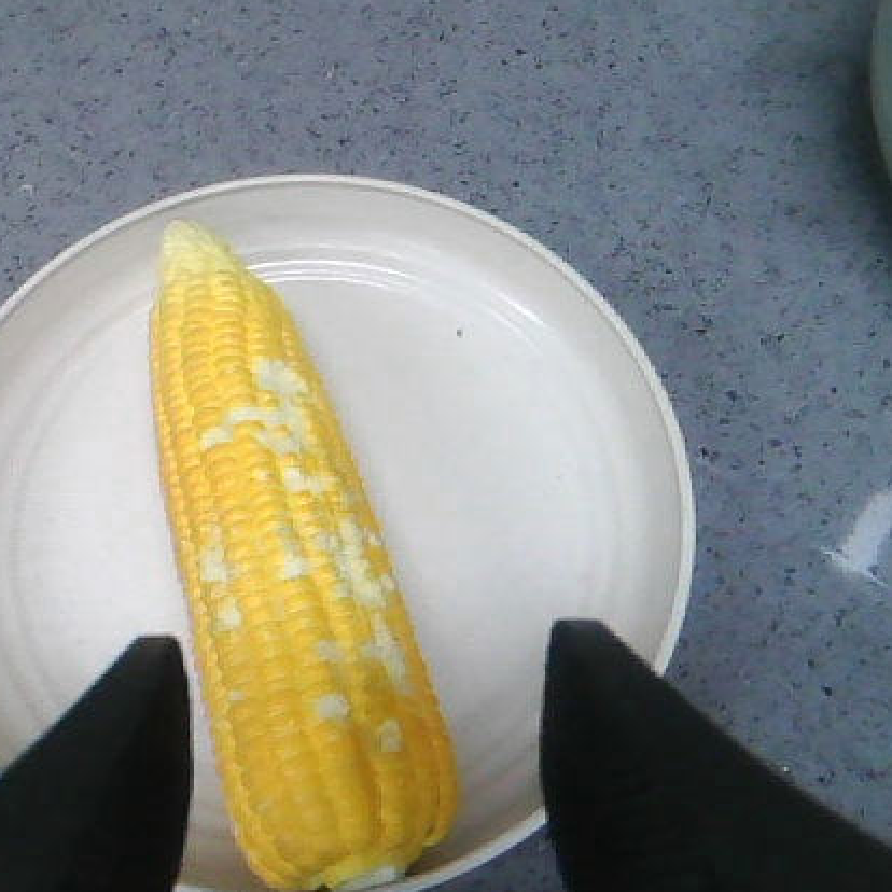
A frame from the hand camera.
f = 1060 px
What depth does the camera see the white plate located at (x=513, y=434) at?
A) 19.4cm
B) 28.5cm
B)
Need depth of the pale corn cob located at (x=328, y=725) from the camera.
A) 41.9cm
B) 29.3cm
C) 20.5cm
C)
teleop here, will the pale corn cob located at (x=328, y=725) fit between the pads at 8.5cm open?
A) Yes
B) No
A)
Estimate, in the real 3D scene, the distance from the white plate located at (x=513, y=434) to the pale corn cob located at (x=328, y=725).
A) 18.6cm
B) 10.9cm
B)
